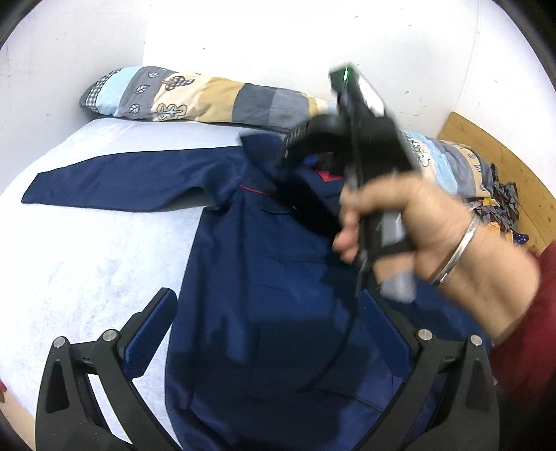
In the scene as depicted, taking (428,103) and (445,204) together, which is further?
(428,103)

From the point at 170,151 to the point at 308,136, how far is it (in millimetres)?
358

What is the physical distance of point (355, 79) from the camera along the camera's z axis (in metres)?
0.135

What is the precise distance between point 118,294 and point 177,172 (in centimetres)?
24.7

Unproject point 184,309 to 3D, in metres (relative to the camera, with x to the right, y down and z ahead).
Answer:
(-0.083, 0.081, 0.190)

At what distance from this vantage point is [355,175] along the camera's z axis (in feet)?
0.517

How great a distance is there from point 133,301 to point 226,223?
15.7 cm

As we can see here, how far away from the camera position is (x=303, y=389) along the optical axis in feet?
0.519

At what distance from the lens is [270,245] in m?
0.276

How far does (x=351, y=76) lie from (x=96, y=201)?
0.380 metres

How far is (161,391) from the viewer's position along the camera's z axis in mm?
130

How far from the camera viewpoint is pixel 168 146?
0.431 m

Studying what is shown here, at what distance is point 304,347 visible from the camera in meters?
0.191

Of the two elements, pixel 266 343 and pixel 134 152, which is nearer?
pixel 266 343

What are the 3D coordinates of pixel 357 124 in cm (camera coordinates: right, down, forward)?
(6.3, -7.3, 13.0)

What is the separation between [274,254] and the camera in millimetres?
267

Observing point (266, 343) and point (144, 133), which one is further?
point (144, 133)

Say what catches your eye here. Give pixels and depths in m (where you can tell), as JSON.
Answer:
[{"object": "white bed", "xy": [86, 243], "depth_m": 0.211}, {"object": "wooden board", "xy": [503, 162]}, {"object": "dark red sleeve", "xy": [532, 329]}, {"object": "navy jacket", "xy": [264, 249], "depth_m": 0.270}, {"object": "patchwork-patterned pillow", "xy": [209, 96], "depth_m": 0.517}]
